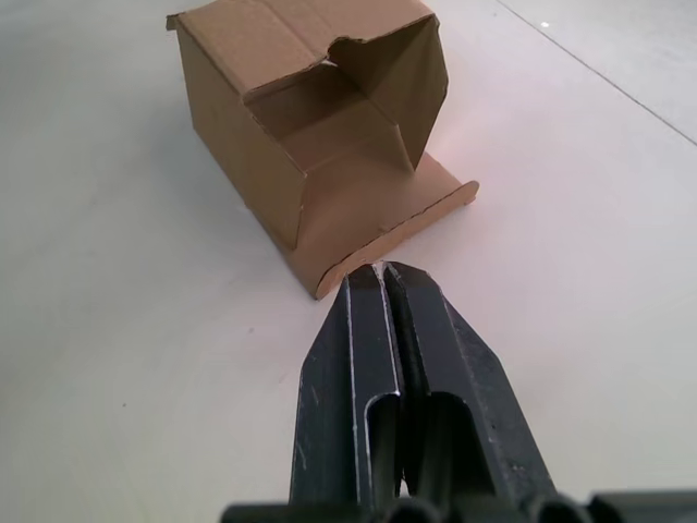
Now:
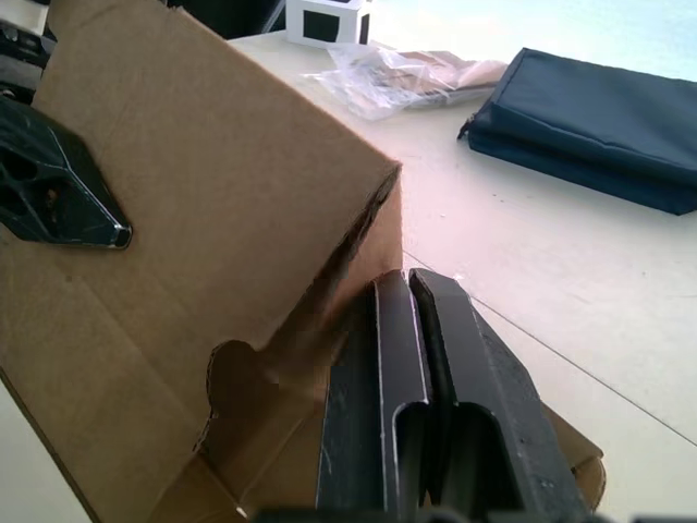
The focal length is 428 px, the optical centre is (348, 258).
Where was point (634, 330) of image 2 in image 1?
out of view
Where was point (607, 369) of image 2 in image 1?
out of view
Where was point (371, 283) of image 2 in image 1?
on the gripper
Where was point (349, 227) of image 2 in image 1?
moved
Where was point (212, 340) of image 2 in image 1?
moved
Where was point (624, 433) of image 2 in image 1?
out of view
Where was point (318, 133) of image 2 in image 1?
out of view
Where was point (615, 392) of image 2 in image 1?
out of view
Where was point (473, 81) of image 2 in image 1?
out of view
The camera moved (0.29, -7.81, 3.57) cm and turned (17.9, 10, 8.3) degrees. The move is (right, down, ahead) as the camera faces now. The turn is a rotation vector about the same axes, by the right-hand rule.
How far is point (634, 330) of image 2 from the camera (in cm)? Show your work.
Match in image 1: out of view, so can't triangulate
Estimated depth ~ 28.2 cm
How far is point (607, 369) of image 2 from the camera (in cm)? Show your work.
Match in image 1: out of view, so can't triangulate
Estimated depth ~ 25.8 cm
